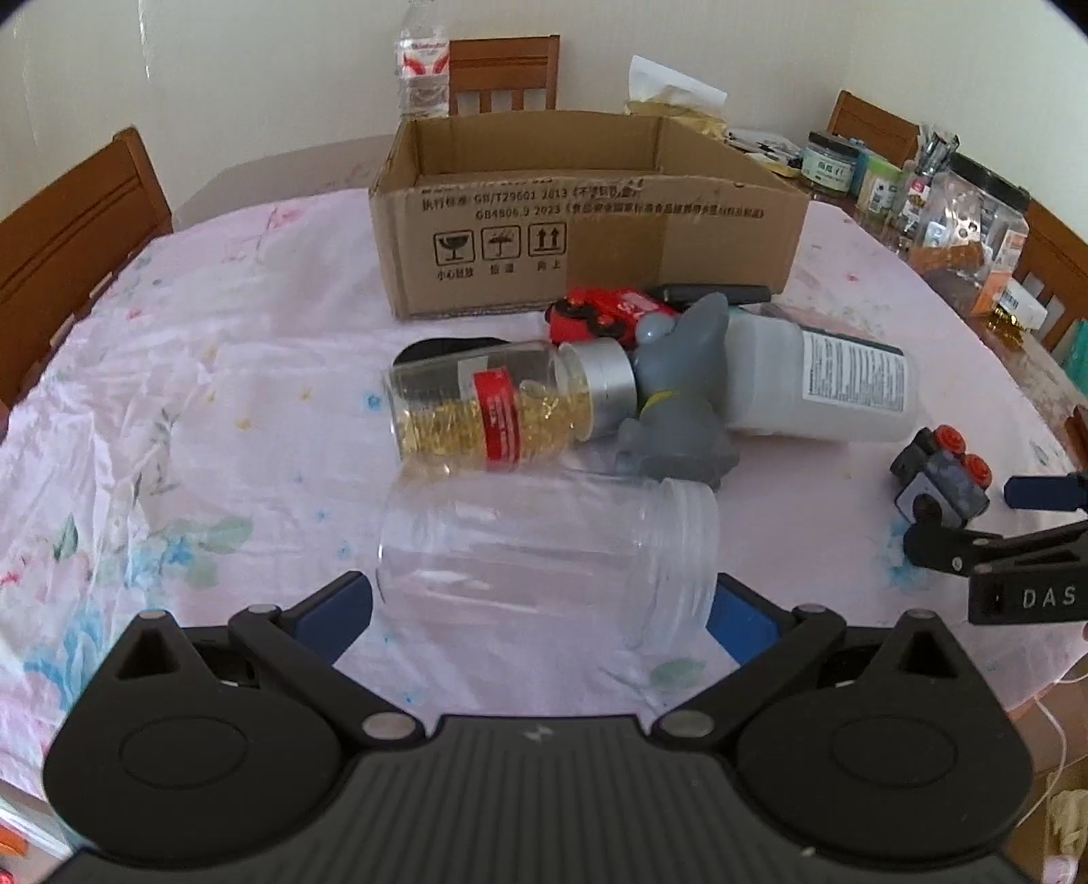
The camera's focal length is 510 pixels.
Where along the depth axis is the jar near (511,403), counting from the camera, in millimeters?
About 173 mm
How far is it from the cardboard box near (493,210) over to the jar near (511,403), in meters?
About 0.119 m
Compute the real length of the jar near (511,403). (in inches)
About 3.5 in
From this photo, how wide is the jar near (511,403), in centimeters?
About 4.4 cm
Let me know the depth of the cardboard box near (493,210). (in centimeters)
About 23.0 cm
